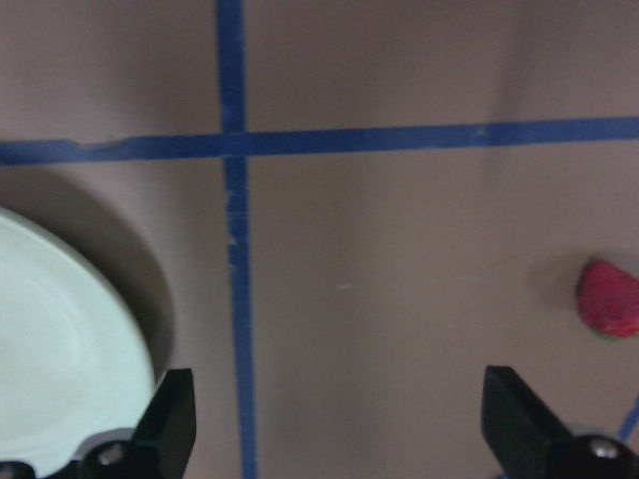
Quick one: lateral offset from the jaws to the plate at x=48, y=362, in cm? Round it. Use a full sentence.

The TCP must translate sideways to align with the plate at x=48, y=362, by 14 centimetres to the left.

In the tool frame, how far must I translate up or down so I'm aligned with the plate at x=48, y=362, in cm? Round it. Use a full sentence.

The gripper's vertical error to the plate at x=48, y=362, expressed in its own frame, is 3 centimetres down.

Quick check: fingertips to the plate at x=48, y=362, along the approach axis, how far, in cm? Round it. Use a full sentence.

In the pointing direction, the distance still to close between the jaws and the plate at x=48, y=362 is 8 centimetres.

